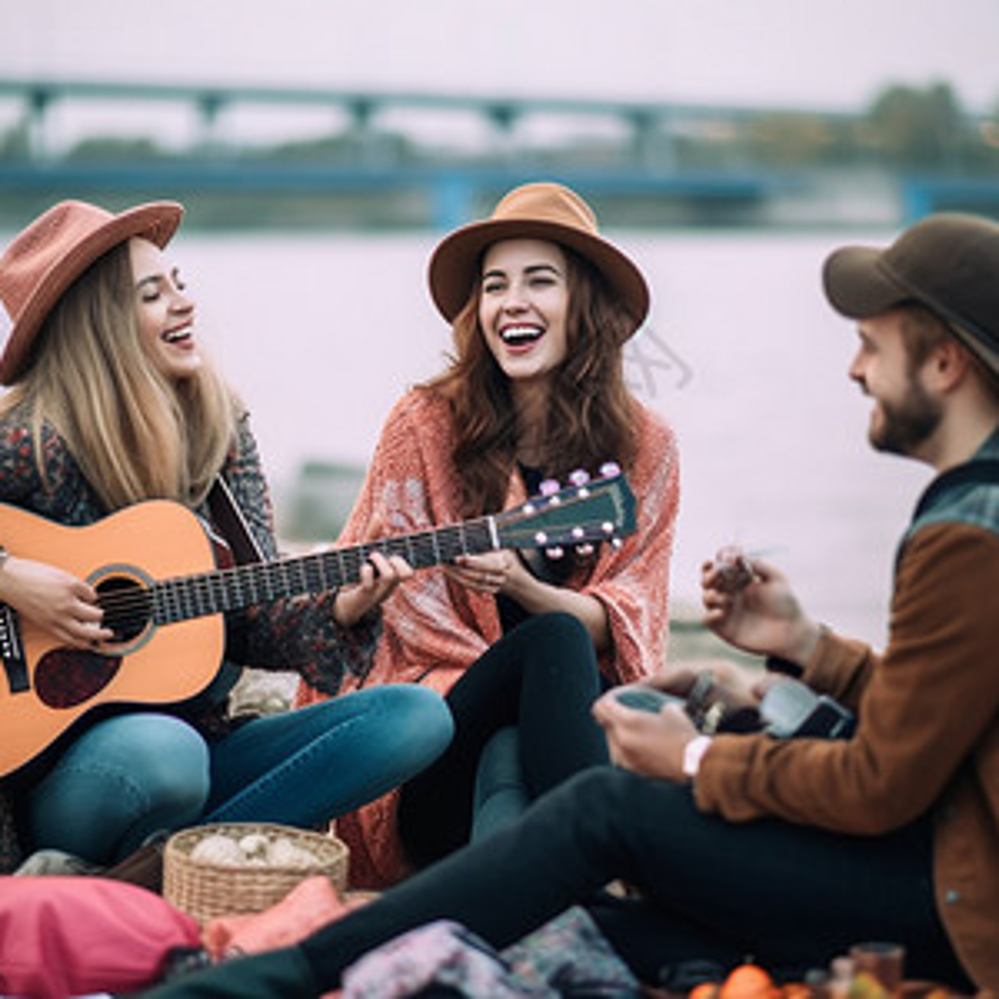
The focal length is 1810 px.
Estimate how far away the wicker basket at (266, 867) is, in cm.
321.5
